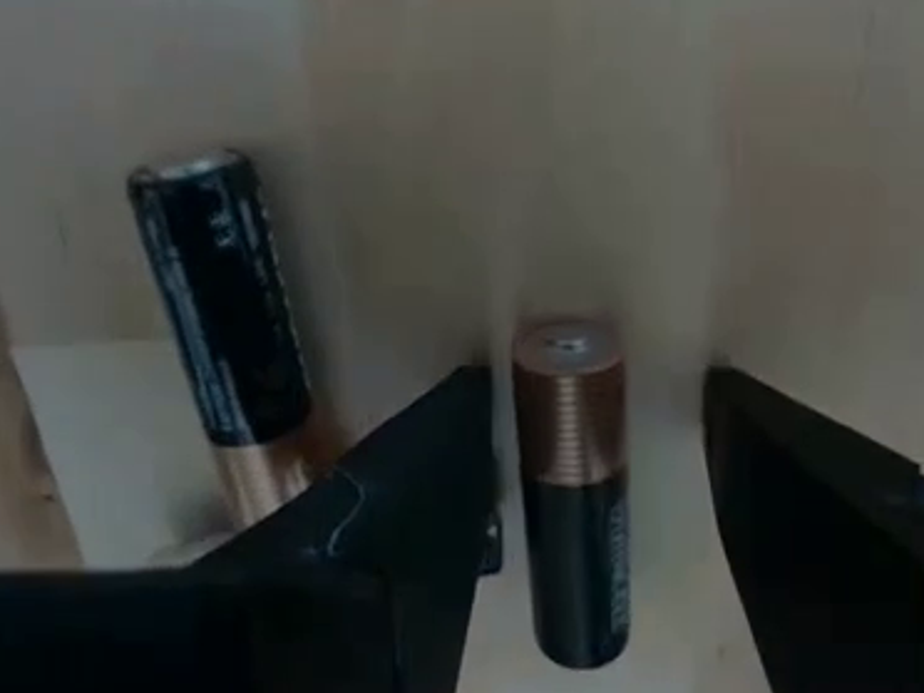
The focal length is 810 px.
Could you tell me how far to the left or right the copper-tipped battery at x=570, y=393 is from the fingers (cm)? Format: JSON Count right as positive.
=> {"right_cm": -0.5}
camera to the copper-tipped battery at x=570, y=393 distance pls
Report lengths in cm. Format: JSON
=> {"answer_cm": 9.4}
wrist cam: the copper-tipped battery at x=570, y=393 above or below the jaws' center line, how far
Report lengths in cm. Format: JSON Use signs: + is down.
=> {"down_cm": -0.8}
